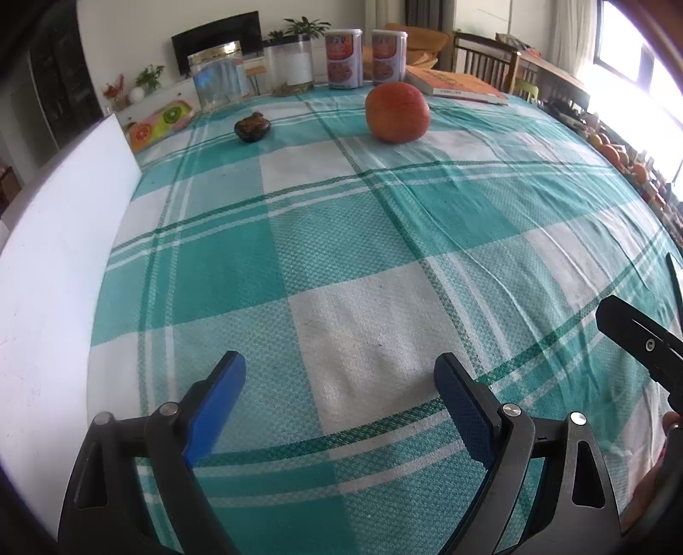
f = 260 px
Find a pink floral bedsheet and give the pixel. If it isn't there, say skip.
skip
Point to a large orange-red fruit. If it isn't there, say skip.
397,112
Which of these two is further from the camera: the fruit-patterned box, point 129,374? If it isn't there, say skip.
The fruit-patterned box
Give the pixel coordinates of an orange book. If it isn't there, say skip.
457,83
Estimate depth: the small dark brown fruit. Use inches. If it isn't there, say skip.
9.8 inches
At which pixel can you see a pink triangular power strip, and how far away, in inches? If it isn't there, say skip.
skip
